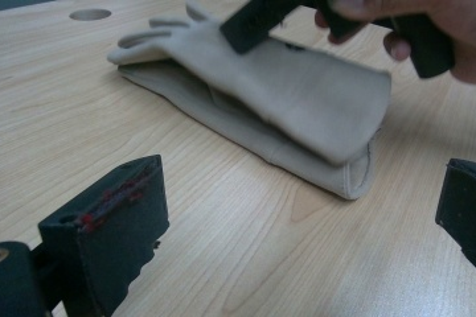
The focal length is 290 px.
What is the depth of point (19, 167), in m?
0.18
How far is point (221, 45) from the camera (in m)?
0.21
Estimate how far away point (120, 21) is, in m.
0.37
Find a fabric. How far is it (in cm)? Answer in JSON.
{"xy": [295, 102], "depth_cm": 19.2}
